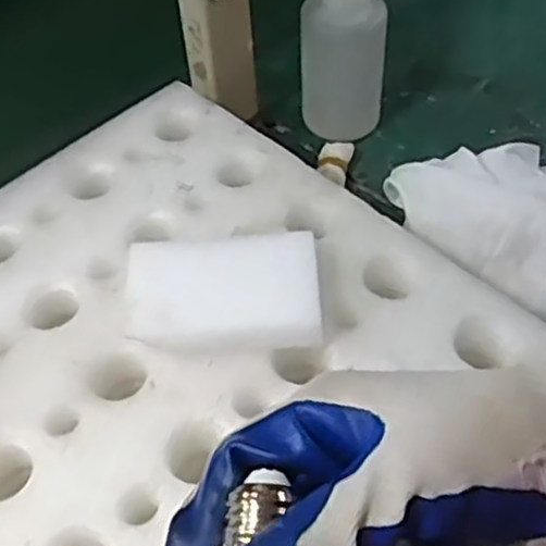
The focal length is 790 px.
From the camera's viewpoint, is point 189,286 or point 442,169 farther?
point 442,169

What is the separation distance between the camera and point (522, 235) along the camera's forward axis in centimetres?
48.8

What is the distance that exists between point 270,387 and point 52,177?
202mm

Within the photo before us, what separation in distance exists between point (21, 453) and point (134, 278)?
0.10 meters

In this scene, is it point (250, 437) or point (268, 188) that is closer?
point (250, 437)

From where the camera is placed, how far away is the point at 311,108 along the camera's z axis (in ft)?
1.94

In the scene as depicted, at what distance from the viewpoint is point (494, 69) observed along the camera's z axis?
65.1 cm

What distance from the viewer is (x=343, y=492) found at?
0.24 metres

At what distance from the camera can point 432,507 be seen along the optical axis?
0.23 metres

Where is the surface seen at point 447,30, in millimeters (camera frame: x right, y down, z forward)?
(156, -216, 685)

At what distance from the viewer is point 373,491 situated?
0.24m

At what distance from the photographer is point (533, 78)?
0.64 meters

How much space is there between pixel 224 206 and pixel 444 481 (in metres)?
0.27

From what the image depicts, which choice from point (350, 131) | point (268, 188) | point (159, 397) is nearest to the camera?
point (159, 397)

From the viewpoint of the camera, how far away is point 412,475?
0.786 ft

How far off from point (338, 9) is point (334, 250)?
7.03 inches

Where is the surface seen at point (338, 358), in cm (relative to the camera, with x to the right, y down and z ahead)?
(3.4, 4.3, 41.0)

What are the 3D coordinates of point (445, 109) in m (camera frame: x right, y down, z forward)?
(0.140, -0.132, 0.627)

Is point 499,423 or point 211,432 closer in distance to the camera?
point 499,423

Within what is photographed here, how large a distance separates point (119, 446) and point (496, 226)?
0.26 meters

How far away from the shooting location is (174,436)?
386mm

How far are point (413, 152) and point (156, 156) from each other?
20.5 centimetres

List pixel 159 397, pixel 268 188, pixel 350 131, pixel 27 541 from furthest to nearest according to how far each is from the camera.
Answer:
1. pixel 350 131
2. pixel 268 188
3. pixel 159 397
4. pixel 27 541
